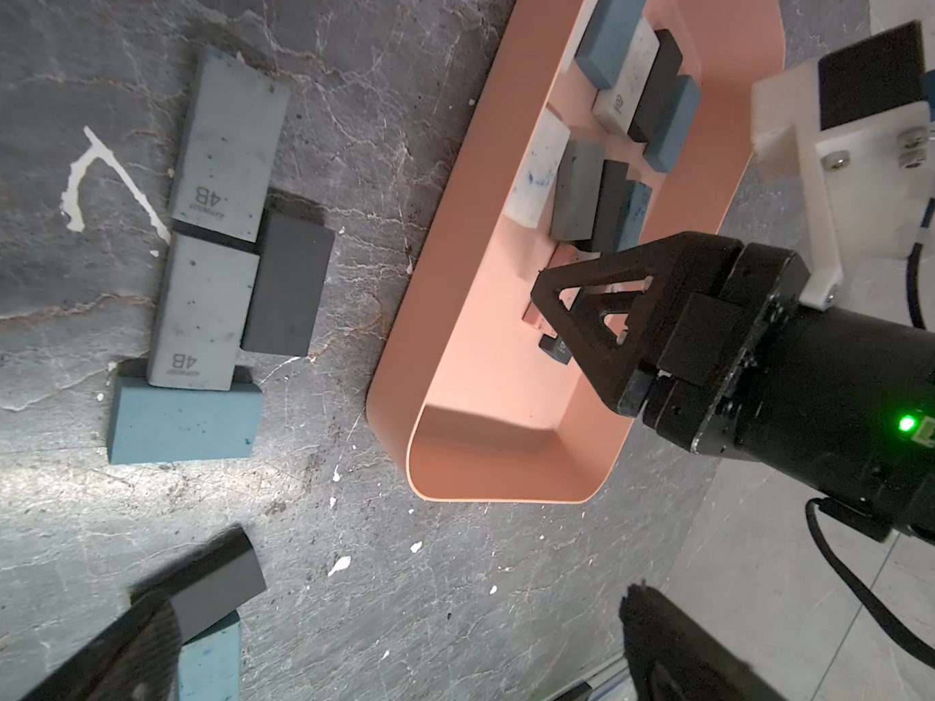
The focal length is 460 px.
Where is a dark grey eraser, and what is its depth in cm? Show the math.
Location: (297, 242)
Edge pixels: (254, 279), (321, 294)
Size in the image = √((321 − 254)² + (294 − 279)²) = 69 px
True size ≈ 2.3 cm
Depth = focal length × true size / size in the image = 460 × 2.3 / 69 = 15.3 cm
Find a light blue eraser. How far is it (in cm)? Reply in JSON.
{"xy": [673, 130], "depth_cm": 26.2}
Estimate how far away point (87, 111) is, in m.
0.117
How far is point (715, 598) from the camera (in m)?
0.645
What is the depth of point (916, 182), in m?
0.147
